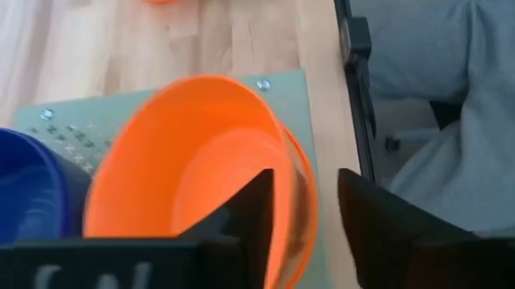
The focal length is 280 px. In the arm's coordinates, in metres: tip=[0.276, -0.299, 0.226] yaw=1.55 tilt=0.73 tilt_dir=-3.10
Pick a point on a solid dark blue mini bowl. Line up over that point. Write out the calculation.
Solid dark blue mini bowl: at (39, 210)
Going straight down, the gripper lands at: (303, 224)
Error right in the picture ≈ -0.182 m
Error up in the picture ≈ -0.001 m
Picture right, in the arm's axes = (cos(yaw), sin(yaw)) = (cos(1.55), sin(1.55)) = (0.021, 1.000)
Picture up, in the arm's axes = (-sin(yaw), cos(yaw)) = (-1.000, 0.021)
Move = error right * picture right + error up * picture up = -0.182 * (0.021, 1.000) + (-0.001) * (-1.000, 0.021) = (-0.003, -0.182) m
New position = tip + move = (0.276, -0.299) + (-0.003, -0.182) = (0.273, -0.481) m
Distance to move = sqrt((-0.003)^2 + (-0.182)^2) = 0.182 m
Lined up before the move (within 0.02 m)? 0.182 >= 0.02, so no
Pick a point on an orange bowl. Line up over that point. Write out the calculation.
Orange bowl: at (205, 135)
Going straight down, the gripper lands at: (303, 224)
Error right in the picture ≈ -0.060 m
Error up in the picture ≈ 0.040 m
Picture right, in the arm's axes = (cos(yaw), sin(yaw)) = (cos(1.55), sin(1.55)) = (0.021, 1.000)
Picture up, in the arm's axes = (-sin(yaw), cos(yaw)) = (-1.000, 0.021)
Move = error right * picture right + error up * picture up = -0.060 * (0.021, 1.000) + 0.040 * (-1.000, 0.021) = (-0.041, -0.059) m
New position = tip + move = (0.276, -0.299) + (-0.041, -0.059) = (0.235, -0.358) m
Distance to move = sqrt((-0.041)^2 + (-0.059)^2) = 0.072 m
Lined up before the move (within 0.02 m)? 0.072 >= 0.02, so no
